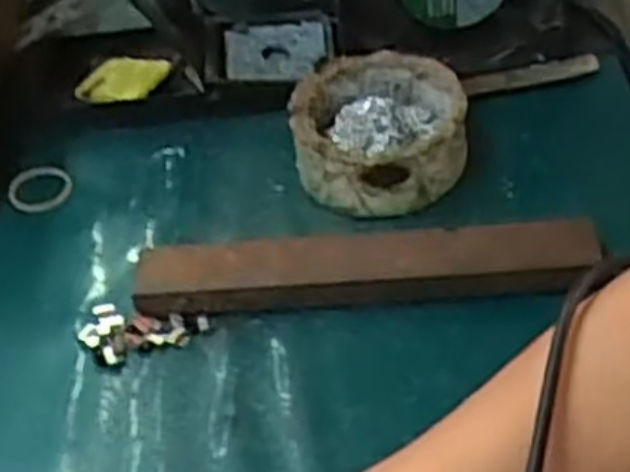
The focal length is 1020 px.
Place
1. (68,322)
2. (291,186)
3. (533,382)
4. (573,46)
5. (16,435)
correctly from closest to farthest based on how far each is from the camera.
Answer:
(533,382), (16,435), (68,322), (291,186), (573,46)

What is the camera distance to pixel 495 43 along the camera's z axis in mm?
550

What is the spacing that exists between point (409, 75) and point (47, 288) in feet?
0.666

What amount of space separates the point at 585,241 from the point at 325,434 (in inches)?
5.46

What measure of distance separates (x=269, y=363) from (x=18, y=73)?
244mm

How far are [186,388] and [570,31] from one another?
290 mm

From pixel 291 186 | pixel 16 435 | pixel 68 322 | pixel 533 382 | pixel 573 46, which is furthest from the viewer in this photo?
pixel 573 46

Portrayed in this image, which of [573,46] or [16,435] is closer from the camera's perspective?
[16,435]

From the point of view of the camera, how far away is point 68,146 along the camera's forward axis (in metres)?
0.560

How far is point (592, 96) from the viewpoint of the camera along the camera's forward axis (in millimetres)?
537

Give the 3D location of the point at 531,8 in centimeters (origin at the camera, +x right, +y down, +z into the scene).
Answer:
(11.4, -12.0, 53.7)

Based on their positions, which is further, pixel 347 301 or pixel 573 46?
pixel 573 46

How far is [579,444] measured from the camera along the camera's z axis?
12.43 inches

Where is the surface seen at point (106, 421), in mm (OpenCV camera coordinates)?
(-81, 73, 405)

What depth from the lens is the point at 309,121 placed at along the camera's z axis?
1.599 feet

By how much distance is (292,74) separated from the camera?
555 mm

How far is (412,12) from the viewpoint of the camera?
1.749ft

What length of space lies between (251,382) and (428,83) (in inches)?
7.44

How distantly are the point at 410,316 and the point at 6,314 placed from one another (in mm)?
183

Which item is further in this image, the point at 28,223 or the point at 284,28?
the point at 284,28

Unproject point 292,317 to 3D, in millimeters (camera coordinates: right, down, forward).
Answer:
(-9, 35, 433)

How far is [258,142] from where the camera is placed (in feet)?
1.766

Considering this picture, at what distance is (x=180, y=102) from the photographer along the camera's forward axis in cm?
55.0
